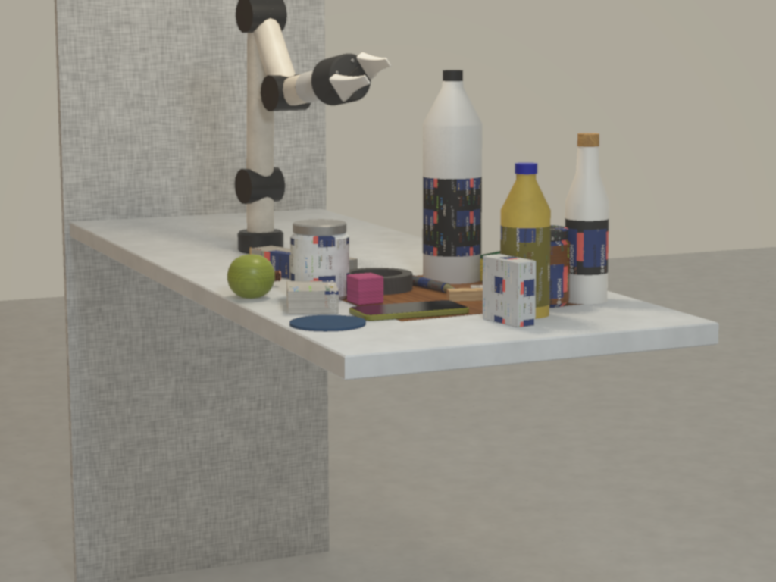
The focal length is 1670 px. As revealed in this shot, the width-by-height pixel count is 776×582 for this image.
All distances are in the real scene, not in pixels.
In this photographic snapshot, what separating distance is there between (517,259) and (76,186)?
1.329m

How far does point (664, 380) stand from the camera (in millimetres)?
5188

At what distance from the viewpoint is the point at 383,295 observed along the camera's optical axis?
2.360m

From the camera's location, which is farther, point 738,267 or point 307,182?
point 738,267

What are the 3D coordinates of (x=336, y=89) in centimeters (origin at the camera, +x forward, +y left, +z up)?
(251.0, 7.8, 30.2)

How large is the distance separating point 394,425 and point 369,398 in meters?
0.331

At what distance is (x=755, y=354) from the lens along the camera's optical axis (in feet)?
18.295

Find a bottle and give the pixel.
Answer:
(528, 229)

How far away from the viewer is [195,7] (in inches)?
127.94

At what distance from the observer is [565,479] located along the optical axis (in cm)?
408.6

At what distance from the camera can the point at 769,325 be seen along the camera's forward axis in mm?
6089

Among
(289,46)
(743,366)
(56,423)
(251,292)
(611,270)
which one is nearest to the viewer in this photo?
(251,292)

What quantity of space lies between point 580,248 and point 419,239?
2.324ft

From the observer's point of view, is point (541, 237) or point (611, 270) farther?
point (611, 270)

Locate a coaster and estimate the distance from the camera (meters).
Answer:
(327, 323), 2.133 meters

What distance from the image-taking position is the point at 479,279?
249.0 cm

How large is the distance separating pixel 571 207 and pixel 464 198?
217 millimetres

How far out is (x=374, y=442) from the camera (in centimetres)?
443.6

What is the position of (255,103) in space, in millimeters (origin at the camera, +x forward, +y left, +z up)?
(2740, 217, 307)
